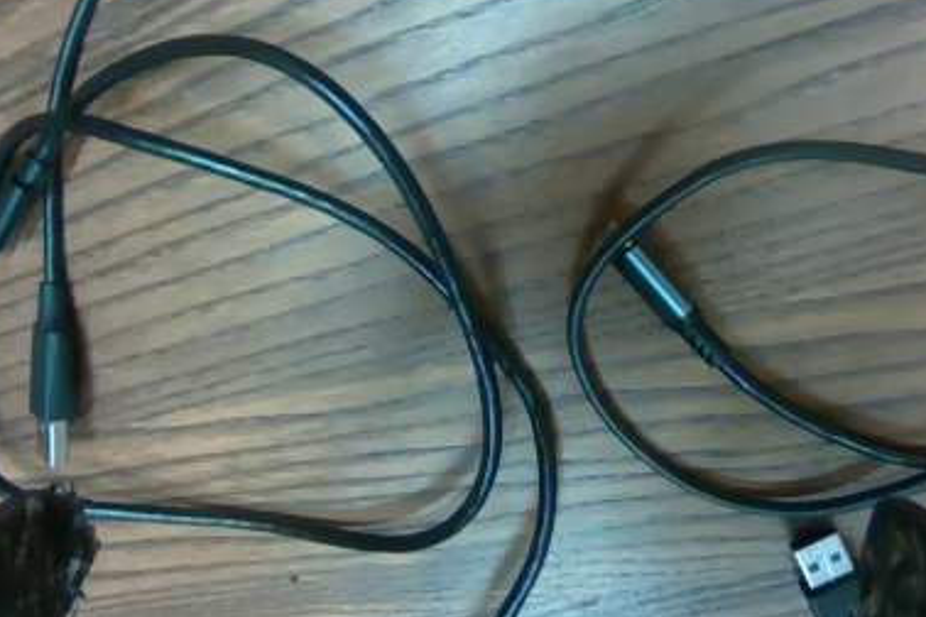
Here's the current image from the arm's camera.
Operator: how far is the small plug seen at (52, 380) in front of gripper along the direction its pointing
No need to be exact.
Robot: ~10 centimeters
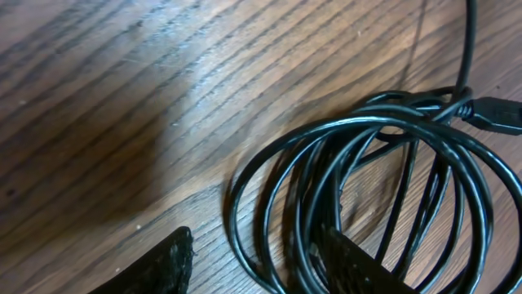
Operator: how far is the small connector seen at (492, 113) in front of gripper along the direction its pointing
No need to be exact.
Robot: ~5 centimeters
